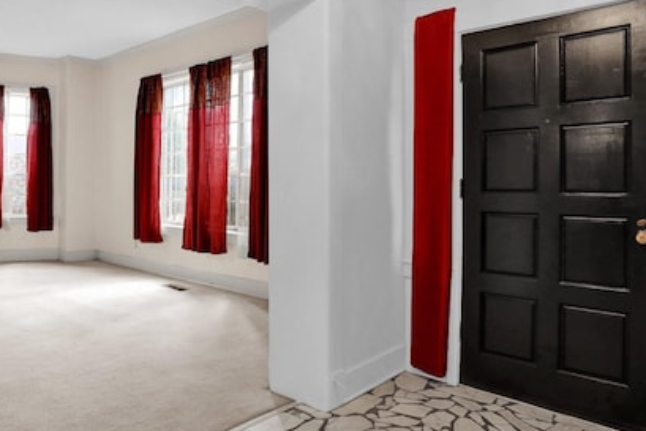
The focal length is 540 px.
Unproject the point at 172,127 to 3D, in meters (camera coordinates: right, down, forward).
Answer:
(-1.86, -1.10, 6.44)

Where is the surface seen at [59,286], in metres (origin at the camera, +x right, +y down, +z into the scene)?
(-2.90, 0.78, 5.68)

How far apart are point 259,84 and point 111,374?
284 cm

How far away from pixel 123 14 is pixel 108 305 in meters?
2.88

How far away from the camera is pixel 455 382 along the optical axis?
3441 millimetres

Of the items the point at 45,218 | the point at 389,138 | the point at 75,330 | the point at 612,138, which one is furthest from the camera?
the point at 45,218

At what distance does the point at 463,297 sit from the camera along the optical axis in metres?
3.41

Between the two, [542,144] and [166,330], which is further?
[166,330]

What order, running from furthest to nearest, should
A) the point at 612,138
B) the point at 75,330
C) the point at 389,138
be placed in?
the point at 75,330, the point at 389,138, the point at 612,138

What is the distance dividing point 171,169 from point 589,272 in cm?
486

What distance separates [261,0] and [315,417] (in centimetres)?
230

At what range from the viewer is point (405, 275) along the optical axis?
3601mm

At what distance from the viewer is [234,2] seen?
489cm

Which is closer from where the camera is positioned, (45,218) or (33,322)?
(33,322)

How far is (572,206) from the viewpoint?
3008 millimetres

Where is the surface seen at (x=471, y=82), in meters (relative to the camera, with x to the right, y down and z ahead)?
(0.88, -0.80, 3.30)

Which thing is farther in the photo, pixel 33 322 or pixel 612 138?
pixel 33 322

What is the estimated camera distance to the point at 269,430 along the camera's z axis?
107 inches

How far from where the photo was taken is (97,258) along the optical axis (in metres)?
7.51

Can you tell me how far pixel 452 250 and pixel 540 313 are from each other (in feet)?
1.93

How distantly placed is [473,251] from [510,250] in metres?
0.22

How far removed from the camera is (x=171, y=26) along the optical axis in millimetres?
5631

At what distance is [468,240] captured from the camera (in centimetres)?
337
